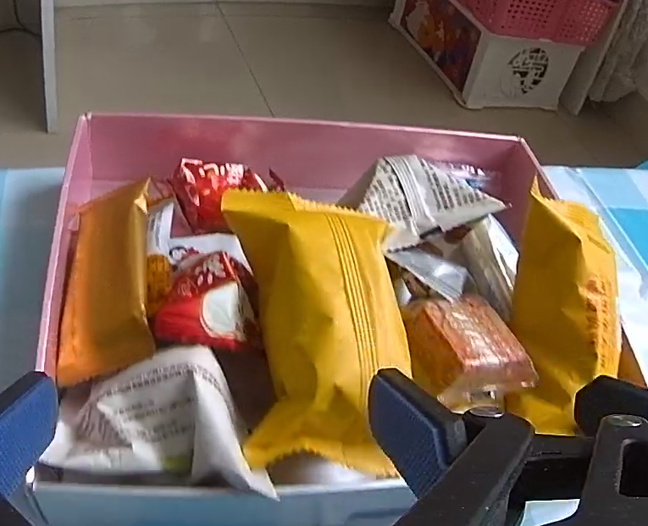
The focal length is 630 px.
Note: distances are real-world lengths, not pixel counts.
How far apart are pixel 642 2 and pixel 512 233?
0.899 meters

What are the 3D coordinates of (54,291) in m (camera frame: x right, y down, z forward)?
(-0.101, 0.012, 0.224)

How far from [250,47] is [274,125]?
835 millimetres

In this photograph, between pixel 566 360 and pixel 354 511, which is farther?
pixel 566 360

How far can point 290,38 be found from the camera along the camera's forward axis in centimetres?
113.5

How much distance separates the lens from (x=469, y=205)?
0.944 ft

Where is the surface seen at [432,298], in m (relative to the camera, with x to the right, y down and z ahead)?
(0.045, 0.015, 0.260)

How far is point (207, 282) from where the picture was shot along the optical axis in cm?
22.6

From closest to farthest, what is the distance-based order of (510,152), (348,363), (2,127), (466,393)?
(348,363) < (466,393) < (510,152) < (2,127)

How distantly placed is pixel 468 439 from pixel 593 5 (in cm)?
107.7

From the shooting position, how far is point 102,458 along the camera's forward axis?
18.4cm

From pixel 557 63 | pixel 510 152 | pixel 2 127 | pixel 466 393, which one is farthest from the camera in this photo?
pixel 557 63

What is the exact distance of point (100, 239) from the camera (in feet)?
0.834

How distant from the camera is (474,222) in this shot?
0.962 feet

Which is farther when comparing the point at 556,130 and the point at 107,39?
the point at 556,130

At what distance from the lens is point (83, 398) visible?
0.693ft

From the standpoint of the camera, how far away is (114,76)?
935 millimetres

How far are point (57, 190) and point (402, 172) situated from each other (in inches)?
7.06

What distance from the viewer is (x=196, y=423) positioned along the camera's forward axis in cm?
19.3

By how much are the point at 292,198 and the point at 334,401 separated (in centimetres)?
8.7

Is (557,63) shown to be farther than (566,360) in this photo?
Yes

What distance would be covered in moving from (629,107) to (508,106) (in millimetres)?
276

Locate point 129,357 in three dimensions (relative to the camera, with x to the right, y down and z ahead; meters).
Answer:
(-0.068, 0.034, 0.216)
